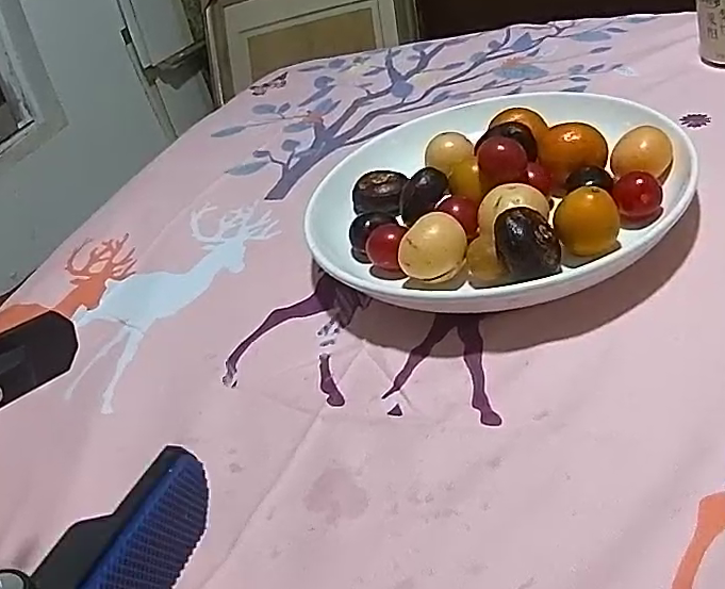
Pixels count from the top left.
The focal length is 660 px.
**Question:** For this image, determine the depth of point (x=717, y=557).
**Answer:** Around 199 millimeters

**Question:** For this image, determine the depth of point (x=326, y=165).
**Answer:** Around 584 millimeters

**Question:** For this image, determine the depth of point (x=2, y=260).
**Answer:** Around 1380 millimeters

